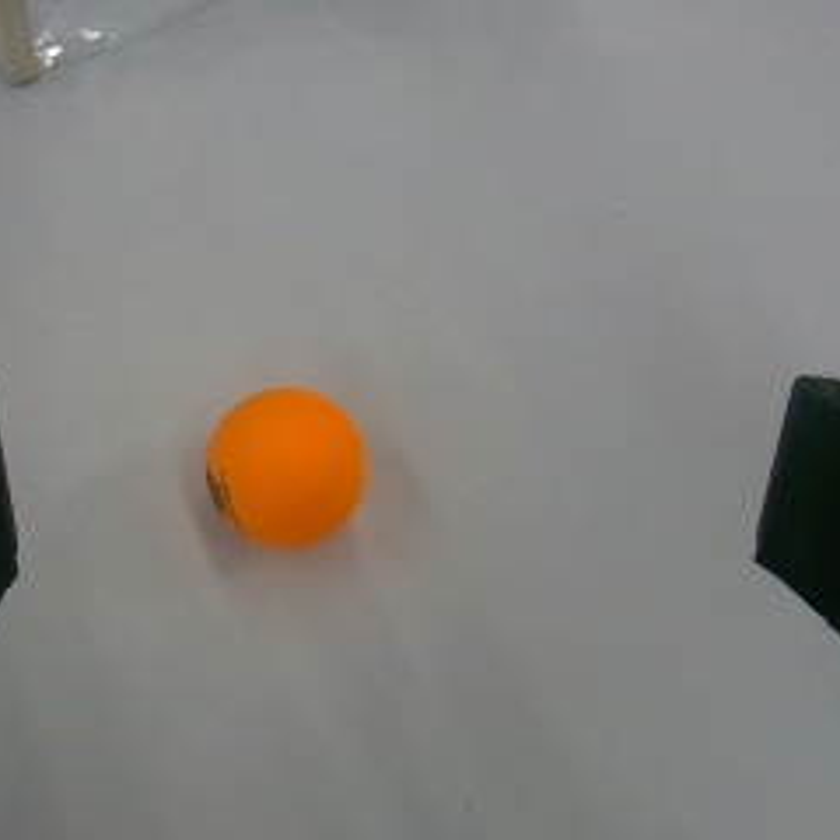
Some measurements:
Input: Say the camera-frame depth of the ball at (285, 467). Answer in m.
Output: Its depth is about 0.176 meters.
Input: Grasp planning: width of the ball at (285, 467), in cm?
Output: Best guess: 3.8 centimeters.
